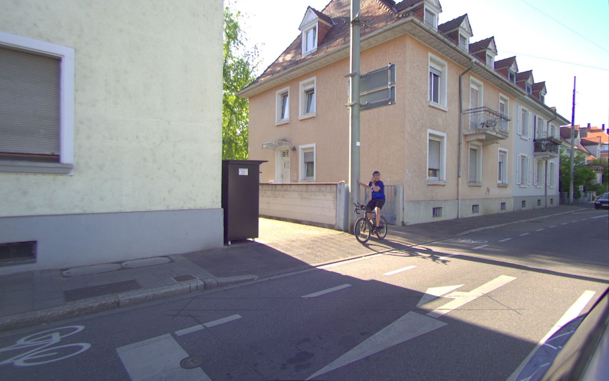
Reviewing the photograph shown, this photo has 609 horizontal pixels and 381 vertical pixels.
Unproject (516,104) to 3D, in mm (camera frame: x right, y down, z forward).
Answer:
(13954, -5077, 20326)

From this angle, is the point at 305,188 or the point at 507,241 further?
the point at 305,188

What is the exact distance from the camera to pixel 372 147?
13295 mm

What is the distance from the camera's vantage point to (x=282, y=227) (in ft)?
33.7

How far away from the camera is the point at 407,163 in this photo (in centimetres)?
1221

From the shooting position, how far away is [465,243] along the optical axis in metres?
8.89

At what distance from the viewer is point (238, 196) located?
750 cm

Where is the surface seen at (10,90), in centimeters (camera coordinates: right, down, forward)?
(-462, -148, 501)

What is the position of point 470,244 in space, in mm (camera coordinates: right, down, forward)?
(4639, 1526, 8604)

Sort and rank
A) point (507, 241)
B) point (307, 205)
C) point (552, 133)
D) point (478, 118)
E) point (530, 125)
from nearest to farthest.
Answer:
point (507, 241) < point (307, 205) < point (478, 118) < point (530, 125) < point (552, 133)

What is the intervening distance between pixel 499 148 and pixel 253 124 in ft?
48.9

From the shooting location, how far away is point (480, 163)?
1703 centimetres

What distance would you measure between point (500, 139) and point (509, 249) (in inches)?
417

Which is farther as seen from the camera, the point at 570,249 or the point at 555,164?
the point at 555,164

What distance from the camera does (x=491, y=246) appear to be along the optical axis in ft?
27.0

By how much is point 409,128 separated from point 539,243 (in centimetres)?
564

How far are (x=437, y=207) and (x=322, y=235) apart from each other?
7.77m

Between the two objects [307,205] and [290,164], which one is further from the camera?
[290,164]

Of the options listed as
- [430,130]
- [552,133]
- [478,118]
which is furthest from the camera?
[552,133]

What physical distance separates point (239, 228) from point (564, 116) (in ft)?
102

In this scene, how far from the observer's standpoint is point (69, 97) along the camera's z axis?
537cm

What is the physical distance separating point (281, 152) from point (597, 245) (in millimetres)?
14064

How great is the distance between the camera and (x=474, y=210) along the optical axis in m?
16.1
